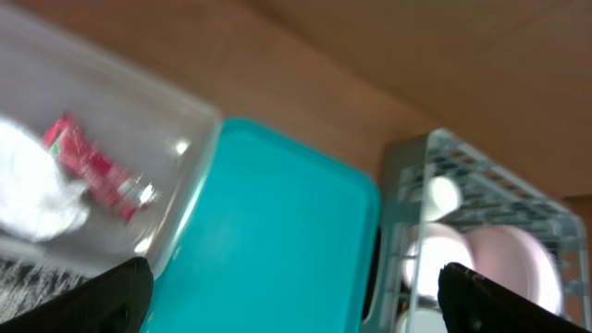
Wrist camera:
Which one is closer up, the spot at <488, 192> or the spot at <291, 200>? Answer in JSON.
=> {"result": "spot at <291, 200>"}
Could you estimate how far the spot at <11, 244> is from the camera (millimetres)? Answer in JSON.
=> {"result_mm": 281}
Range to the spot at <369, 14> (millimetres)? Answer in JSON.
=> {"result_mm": 462}
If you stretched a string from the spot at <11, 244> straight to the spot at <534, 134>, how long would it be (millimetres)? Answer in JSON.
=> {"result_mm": 852}
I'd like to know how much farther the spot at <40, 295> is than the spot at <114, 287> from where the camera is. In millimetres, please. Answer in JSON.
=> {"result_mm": 226}
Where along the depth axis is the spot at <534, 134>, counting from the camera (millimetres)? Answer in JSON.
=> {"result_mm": 624}
